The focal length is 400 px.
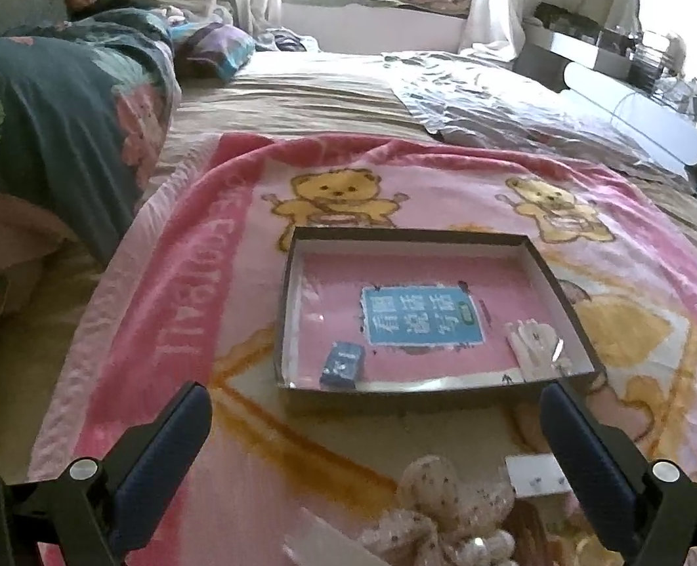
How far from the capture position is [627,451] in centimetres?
7.0

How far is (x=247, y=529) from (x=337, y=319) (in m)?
0.225

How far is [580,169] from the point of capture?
78.2 centimetres

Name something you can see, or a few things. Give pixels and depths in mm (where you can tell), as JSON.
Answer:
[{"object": "pink teddy-bear blanket", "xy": [439, 199], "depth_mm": 612}, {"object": "wide bed", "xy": [307, 100], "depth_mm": 980}, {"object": "rumpled leaf-print quilt", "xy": [12, 119]}]

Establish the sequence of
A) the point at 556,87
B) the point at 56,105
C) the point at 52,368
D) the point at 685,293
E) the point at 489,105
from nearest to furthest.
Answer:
the point at 56,105
the point at 52,368
the point at 685,293
the point at 489,105
the point at 556,87

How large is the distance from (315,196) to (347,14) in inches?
94.73

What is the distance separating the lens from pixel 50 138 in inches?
11.93

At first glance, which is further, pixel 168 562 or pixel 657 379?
pixel 657 379

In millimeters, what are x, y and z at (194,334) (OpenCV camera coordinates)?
(-156, 52, 388)

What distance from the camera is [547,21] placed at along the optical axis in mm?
2238

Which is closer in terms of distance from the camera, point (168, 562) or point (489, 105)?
point (168, 562)

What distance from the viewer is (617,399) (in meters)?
0.343

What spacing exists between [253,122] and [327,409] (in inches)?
27.99

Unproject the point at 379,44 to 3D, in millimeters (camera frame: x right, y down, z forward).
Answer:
(191, -1657, 2455)

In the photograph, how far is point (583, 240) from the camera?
55.8 cm

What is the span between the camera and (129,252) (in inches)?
16.87

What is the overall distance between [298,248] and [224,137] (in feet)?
1.058

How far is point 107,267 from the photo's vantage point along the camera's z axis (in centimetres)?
41.0
